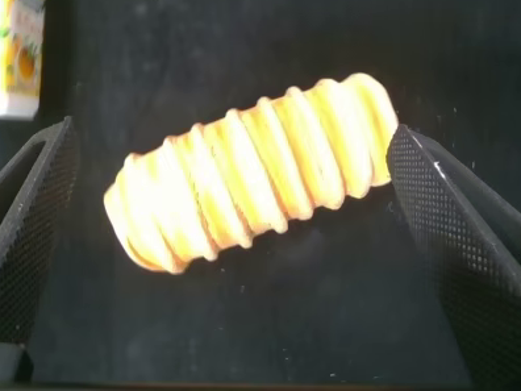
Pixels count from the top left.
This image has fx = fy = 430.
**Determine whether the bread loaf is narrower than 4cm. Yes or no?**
no

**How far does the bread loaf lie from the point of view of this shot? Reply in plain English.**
Roughly 19cm.

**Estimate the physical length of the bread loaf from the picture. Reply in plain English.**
14cm, roughly.

